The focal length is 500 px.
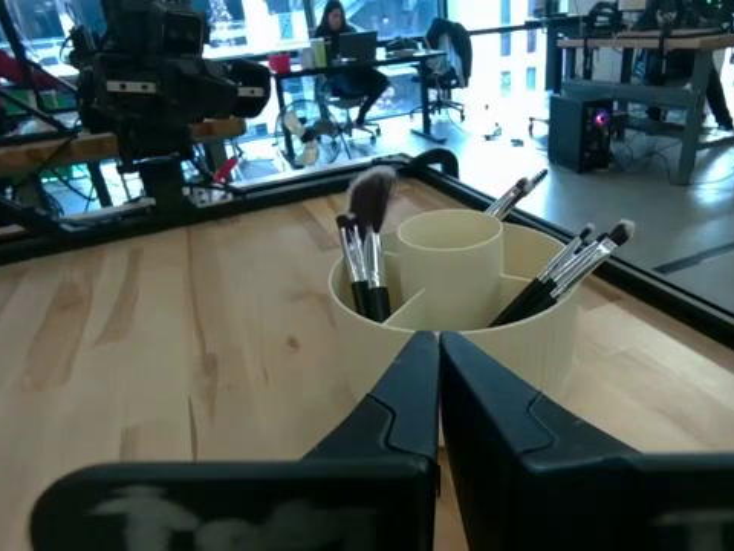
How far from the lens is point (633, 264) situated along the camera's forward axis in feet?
1.407

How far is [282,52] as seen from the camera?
12.655 ft

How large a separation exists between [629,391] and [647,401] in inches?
0.51

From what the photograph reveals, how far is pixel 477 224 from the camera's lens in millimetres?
318

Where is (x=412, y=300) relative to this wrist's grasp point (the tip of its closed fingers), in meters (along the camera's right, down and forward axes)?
(0.008, -0.004, 0.168)

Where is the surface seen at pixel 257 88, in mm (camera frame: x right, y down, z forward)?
(-123, -212, 569)

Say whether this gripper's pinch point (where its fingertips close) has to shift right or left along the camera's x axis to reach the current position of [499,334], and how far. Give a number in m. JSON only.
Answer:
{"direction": "right", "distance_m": 0.047}

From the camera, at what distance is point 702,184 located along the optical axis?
9.560ft

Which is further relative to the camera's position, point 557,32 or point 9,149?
point 557,32

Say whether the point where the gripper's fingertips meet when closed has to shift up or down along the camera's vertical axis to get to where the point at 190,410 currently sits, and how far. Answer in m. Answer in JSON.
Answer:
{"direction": "down", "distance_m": 0.077}

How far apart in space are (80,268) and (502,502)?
2.162 feet

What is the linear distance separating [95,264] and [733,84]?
4223mm

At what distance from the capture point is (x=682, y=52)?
9.638ft

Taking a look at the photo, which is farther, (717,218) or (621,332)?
(717,218)

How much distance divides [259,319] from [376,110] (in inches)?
188.11

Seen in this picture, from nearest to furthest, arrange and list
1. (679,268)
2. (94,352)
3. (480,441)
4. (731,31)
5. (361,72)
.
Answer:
(480,441)
(94,352)
(679,268)
(731,31)
(361,72)

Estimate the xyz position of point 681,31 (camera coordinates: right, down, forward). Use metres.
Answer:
(1.902, -1.476, 2.848)

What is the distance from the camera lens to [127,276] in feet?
1.885

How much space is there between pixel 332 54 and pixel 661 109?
2.479 metres

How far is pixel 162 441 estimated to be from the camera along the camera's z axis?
330 mm

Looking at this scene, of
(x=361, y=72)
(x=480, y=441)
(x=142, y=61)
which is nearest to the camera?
(x=480, y=441)

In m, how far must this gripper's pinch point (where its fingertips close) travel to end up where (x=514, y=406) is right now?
0.038

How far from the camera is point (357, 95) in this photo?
4.266 m

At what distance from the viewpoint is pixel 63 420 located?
362mm

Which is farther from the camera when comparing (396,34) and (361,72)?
(396,34)

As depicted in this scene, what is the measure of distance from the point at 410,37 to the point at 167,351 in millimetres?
4788

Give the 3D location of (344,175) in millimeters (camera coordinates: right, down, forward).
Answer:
(-34, -160, 798)
